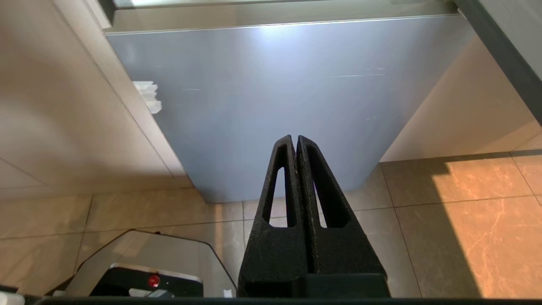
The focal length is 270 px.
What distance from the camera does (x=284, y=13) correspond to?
442 mm

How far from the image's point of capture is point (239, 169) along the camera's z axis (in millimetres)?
835

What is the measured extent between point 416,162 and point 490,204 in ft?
1.066

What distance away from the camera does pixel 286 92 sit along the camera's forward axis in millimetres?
565

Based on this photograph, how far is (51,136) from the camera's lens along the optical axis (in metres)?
0.728

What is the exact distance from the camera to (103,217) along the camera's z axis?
1.048 metres

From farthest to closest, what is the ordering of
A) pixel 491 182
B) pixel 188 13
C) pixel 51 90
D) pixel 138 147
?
pixel 491 182 > pixel 138 147 > pixel 51 90 > pixel 188 13

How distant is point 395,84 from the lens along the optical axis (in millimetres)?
583

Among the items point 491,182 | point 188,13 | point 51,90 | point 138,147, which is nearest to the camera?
point 188,13

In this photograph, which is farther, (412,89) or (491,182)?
(491,182)

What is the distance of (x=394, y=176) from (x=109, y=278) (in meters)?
1.080

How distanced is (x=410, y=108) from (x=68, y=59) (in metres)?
0.753

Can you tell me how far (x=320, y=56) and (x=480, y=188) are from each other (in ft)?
3.504

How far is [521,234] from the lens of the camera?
104.0cm

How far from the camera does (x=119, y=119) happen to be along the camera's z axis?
70.4 centimetres

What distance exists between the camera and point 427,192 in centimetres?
112.8

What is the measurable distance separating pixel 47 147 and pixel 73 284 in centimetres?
38.3

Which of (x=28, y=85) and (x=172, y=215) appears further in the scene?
(x=172, y=215)

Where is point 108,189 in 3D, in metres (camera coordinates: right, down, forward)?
(-0.625, 0.143, 1.049)

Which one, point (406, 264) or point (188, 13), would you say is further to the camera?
point (406, 264)

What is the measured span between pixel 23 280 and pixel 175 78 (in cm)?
100.3

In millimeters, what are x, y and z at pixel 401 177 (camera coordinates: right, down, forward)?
(556, 108, 1160)

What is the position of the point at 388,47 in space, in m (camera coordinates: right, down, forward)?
(0.215, -0.192, 0.496)
